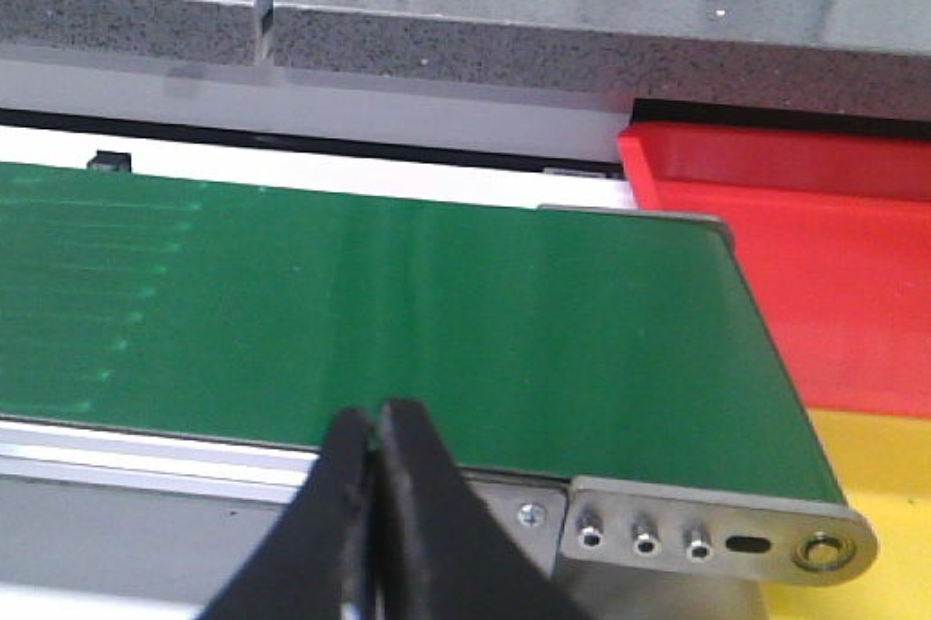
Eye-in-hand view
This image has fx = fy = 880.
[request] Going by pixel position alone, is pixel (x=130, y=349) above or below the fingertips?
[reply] Pixel (x=130, y=349) appears above the fingertips in the 2D image.
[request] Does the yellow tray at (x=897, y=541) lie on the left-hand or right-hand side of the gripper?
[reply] Right.
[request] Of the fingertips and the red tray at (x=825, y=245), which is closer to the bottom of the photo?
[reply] The fingertips are nearer the bottom of the photo than the red tray at (x=825, y=245).
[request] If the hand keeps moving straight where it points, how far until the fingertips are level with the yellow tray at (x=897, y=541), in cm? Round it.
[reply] Still 16 centimetres.
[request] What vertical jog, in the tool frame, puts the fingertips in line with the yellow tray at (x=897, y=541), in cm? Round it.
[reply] You'd move 14 centimetres down.
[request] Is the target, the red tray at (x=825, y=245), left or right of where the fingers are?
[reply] right
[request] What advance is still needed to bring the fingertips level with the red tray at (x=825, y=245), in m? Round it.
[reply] 0.36 metres forward.
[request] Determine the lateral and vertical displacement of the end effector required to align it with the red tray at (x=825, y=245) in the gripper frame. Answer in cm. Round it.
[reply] Move the gripper 24 centimetres right and 11 centimetres down.
